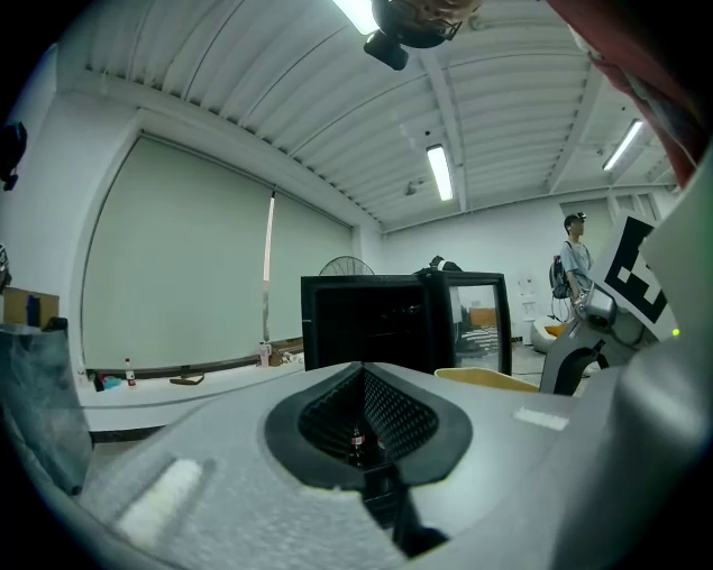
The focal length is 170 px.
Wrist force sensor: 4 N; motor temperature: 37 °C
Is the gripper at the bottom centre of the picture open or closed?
The gripper looks closed, with its two textured fingers meeting at the far tip.

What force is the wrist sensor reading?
The wrist force sensor is reading 4 N.

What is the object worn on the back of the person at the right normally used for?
It is normally used for carrying belongings.

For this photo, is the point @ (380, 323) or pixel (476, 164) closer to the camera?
the point @ (380, 323)

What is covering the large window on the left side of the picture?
A pale roller blind

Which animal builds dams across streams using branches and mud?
The beaver builds dams from branches and mud.

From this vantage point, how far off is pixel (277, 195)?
1.97 m

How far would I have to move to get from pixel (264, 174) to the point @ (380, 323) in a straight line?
2.26 m

